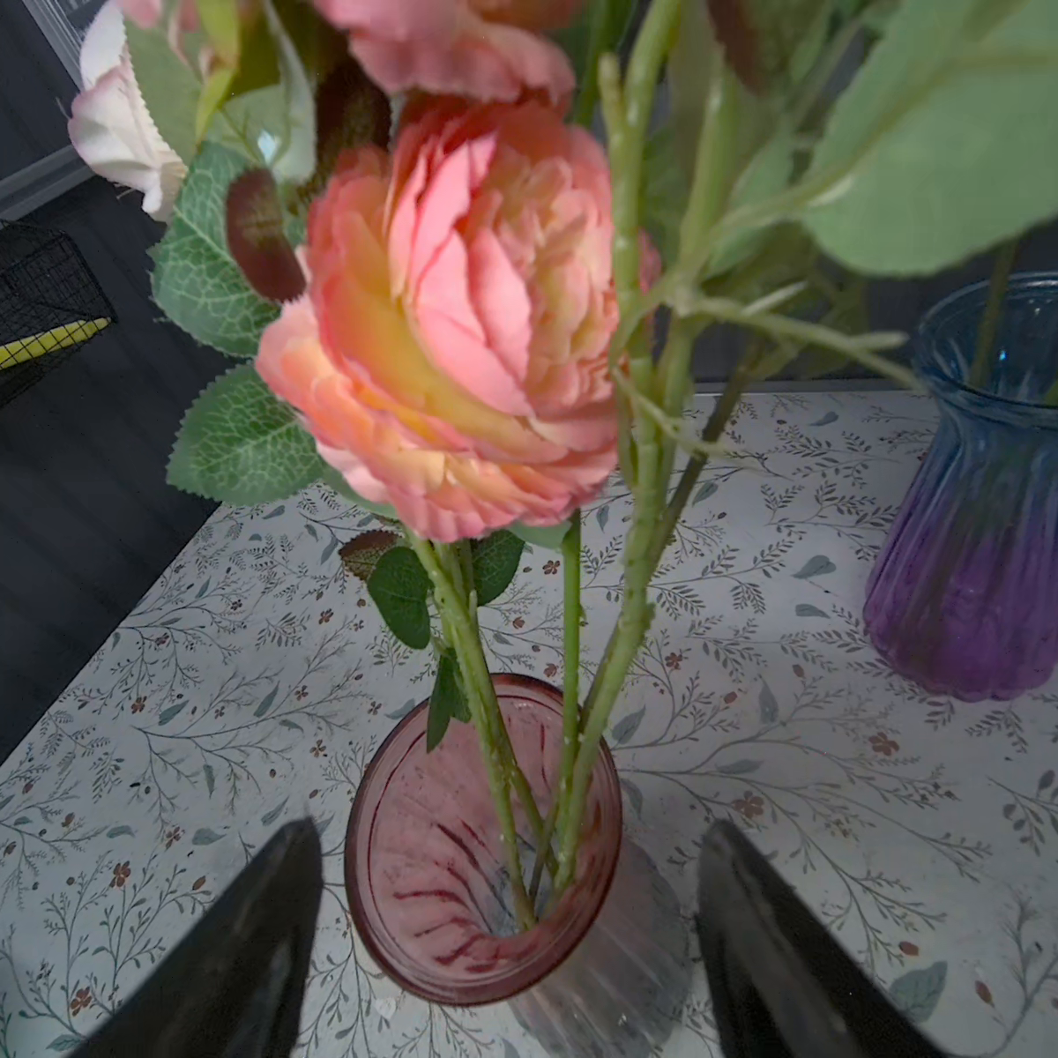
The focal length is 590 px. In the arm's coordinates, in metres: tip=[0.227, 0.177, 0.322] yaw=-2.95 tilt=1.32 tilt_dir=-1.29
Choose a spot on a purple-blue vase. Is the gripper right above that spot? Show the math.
Purple-blue vase: pixel (977, 578)
Going straight down, the gripper lands: below the image
Offset right in the image ≈ 0.200 m
Offset up in the image ≈ 0.175 m
Image right, in the arm's axes = (cos(yaw), sin(yaw)) = (cos(-2.95), sin(-2.95)) = (-0.982, -0.190)
Image up, in the arm's axes = (-sin(yaw), cos(yaw)) = (0.190, -0.982)
Move = offset right · image right + offset up · image up = 0.200 · (-0.982, -0.190) + 0.175 · (0.190, -0.982) = (-0.163, -0.210) m
Goal = tip + move = (0.227, 0.177) + (-0.163, -0.210) = (0.064, -0.033) m
Distance to move = √((-0.163)² + (-0.210)²) = 0.266 m
Lined up (within 0.02 m)? 0.266 ≥ 0.02, so no
